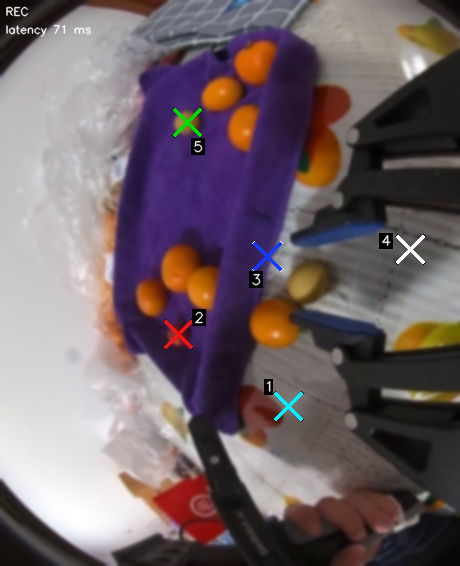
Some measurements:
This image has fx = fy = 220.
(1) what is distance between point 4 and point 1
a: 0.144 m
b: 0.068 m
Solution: a: 0.144 m
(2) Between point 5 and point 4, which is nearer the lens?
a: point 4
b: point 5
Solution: a: point 4
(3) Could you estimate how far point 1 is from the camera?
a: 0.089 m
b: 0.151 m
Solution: b: 0.151 m
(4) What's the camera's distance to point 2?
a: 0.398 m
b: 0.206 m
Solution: b: 0.206 m
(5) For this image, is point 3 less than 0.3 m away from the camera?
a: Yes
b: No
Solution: a: Yes
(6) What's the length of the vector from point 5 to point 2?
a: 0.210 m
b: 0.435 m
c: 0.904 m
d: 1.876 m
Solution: a: 0.210 m
